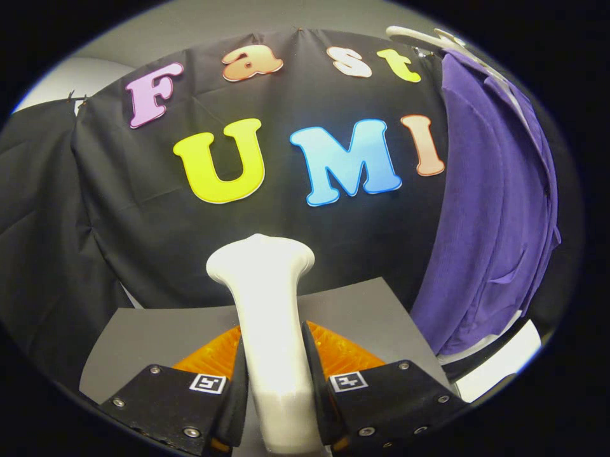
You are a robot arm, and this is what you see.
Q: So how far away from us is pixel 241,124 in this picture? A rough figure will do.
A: 63 cm
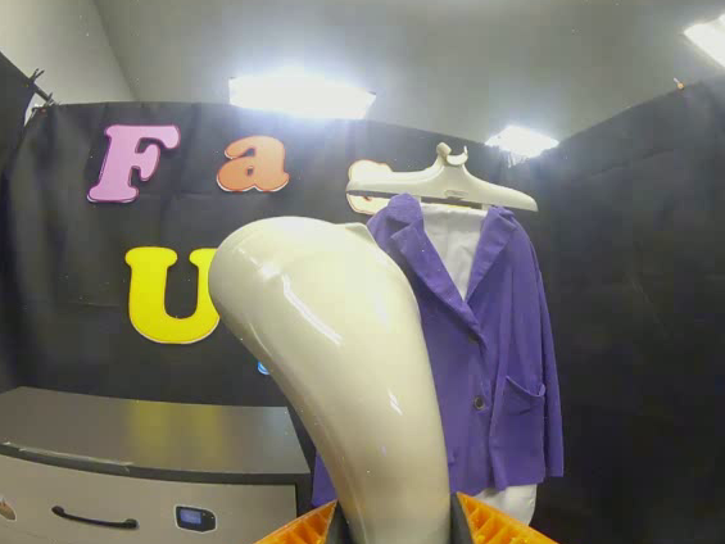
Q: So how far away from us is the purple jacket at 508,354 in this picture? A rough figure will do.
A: 69 cm
